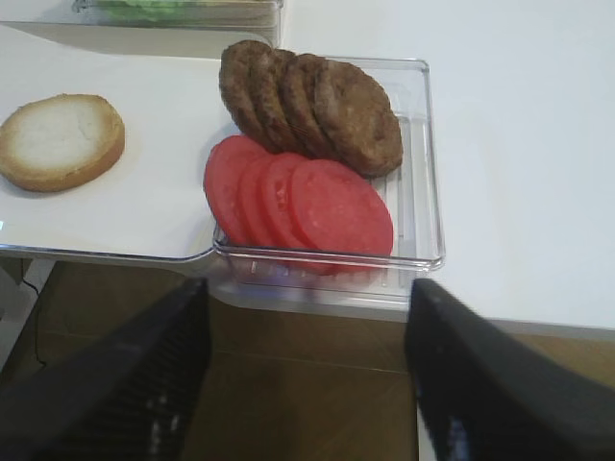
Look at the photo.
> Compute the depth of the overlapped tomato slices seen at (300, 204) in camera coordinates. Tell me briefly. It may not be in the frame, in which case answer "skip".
Roughly 11.2 inches from the viewpoint.
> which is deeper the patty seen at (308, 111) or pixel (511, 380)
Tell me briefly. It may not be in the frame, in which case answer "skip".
The patty seen at (308, 111) is the more distant one.
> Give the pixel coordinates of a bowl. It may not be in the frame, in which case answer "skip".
skip
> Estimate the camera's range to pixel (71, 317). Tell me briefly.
It's roughly 48.6 inches from the lens.
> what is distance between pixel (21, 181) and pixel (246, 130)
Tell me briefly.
6.8 inches
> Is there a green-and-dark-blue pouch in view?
Nope.
